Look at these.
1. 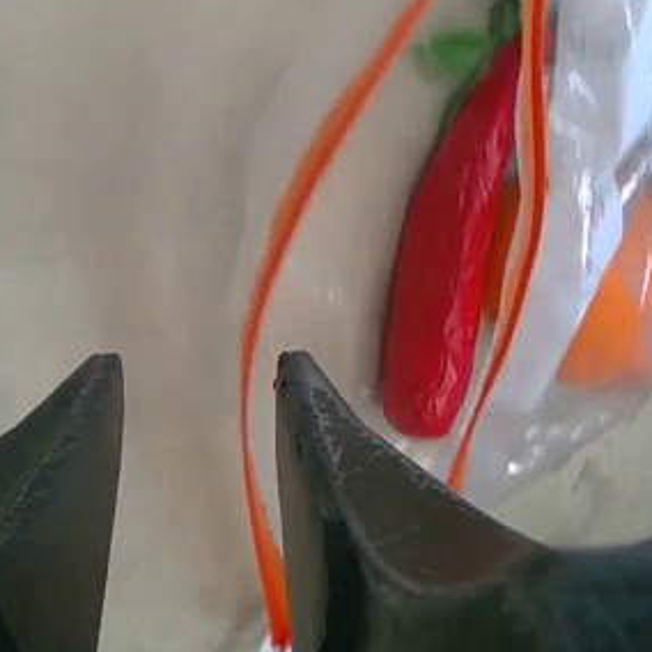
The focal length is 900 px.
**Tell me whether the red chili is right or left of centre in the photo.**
Right.

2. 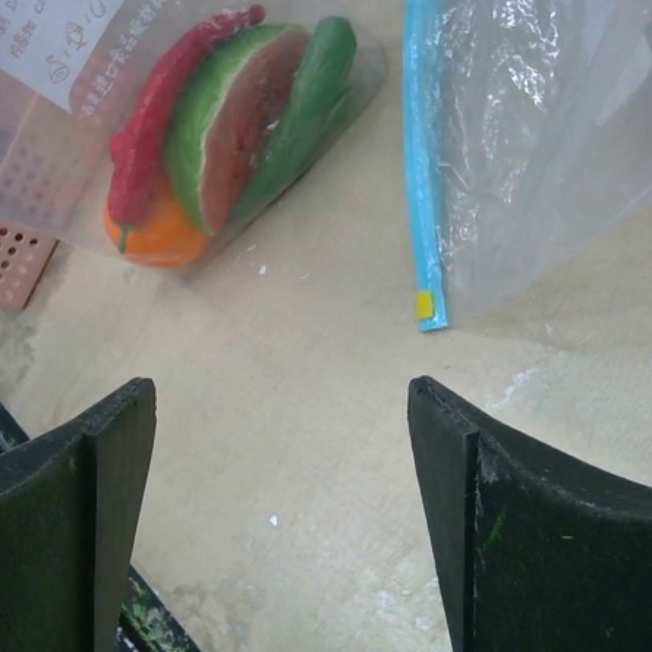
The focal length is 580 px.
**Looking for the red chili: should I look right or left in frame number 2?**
Left.

